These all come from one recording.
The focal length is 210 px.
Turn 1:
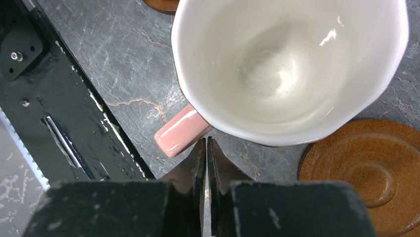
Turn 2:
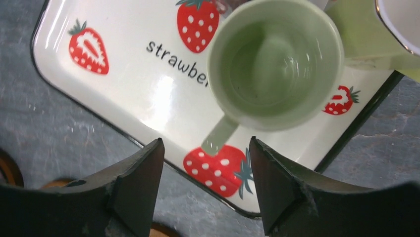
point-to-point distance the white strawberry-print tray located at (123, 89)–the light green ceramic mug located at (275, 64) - 174 mm
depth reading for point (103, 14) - 244 mm
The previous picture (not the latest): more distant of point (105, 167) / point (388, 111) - point (105, 167)
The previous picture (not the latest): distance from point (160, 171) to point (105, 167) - 67 mm
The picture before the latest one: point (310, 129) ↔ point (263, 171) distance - 130 mm
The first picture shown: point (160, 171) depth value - 228 mm
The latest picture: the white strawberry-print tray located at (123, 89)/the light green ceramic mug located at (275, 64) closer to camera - the light green ceramic mug
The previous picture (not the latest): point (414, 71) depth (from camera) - 172 mm
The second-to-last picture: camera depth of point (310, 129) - 83 mm
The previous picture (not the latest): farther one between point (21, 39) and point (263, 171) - point (21, 39)
